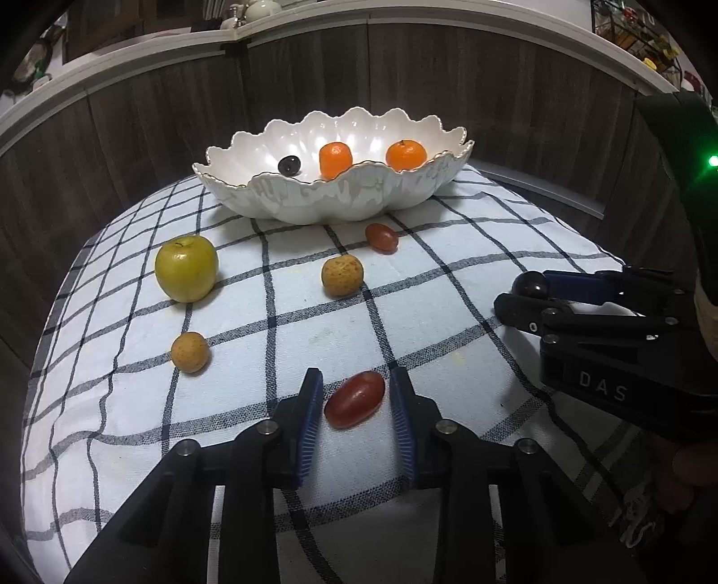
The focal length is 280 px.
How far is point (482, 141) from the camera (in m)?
0.465
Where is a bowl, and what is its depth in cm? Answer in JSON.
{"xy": [314, 202], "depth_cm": 17.7}
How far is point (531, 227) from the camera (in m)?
0.214
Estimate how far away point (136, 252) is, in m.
0.228
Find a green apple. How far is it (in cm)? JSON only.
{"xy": [186, 267], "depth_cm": 15.0}
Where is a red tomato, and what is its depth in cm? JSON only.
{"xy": [355, 399], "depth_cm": 11.0}
